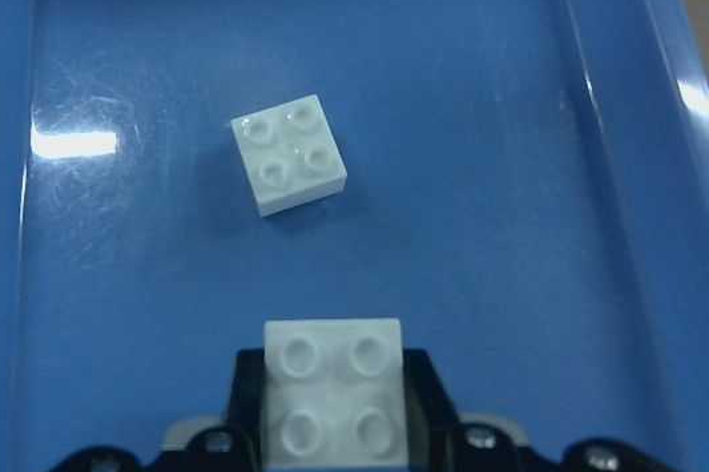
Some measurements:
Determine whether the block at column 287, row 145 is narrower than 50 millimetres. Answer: Yes.
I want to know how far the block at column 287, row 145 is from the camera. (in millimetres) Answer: 214 millimetres.
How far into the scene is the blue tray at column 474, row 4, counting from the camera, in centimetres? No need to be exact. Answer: 25 centimetres.
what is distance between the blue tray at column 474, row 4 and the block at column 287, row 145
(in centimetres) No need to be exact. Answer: 10 centimetres.
